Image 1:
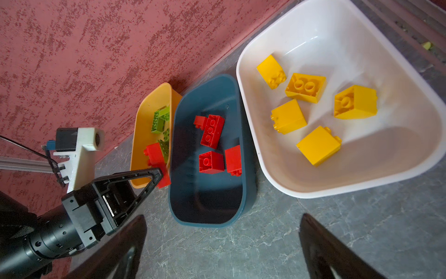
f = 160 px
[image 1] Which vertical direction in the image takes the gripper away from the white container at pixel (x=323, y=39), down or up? Down
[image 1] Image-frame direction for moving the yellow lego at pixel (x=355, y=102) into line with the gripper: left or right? Left
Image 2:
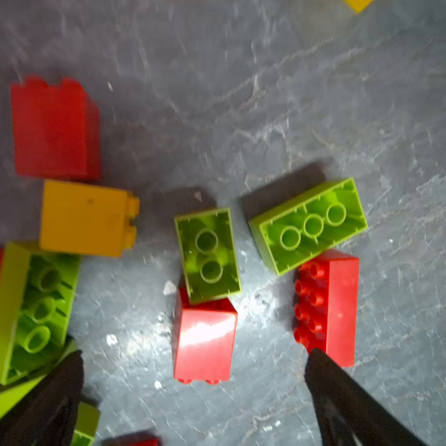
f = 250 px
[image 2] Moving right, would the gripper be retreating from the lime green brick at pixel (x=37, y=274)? Yep
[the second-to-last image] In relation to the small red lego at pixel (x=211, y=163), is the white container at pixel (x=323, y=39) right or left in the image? Right
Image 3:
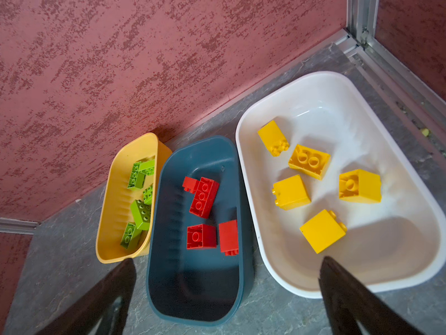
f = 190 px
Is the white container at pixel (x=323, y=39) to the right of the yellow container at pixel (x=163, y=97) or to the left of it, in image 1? Right
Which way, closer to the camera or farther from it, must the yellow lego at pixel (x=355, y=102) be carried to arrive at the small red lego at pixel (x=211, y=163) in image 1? Farther
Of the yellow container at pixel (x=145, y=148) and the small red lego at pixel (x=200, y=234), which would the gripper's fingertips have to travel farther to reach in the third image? The yellow container
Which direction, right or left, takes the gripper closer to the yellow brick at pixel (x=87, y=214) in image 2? Left
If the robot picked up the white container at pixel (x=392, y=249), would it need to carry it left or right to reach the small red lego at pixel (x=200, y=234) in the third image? Left
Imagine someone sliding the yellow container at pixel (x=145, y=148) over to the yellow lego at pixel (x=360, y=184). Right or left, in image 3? Right
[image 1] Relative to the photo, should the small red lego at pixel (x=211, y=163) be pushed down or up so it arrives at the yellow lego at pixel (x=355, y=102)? Up
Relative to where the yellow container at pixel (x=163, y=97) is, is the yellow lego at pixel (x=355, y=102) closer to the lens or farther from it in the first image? Closer
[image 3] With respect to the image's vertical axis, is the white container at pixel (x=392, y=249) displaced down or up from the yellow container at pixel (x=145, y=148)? Down
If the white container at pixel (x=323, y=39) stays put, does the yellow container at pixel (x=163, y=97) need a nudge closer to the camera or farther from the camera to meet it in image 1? Closer
